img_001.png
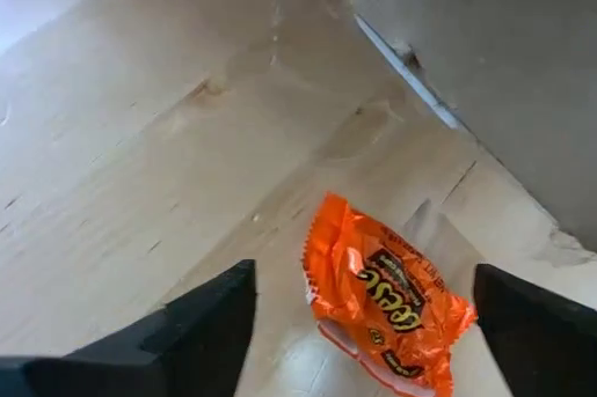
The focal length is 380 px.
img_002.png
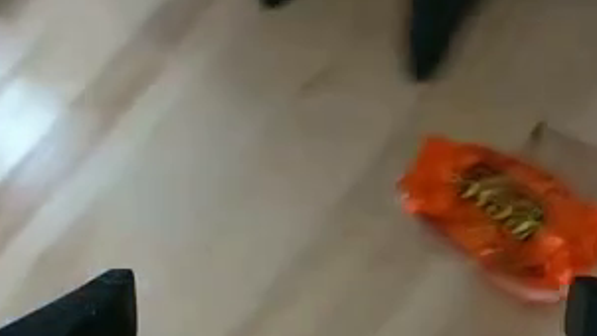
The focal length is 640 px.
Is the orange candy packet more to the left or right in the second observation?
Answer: Right.
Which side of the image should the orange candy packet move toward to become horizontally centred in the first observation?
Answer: Left.
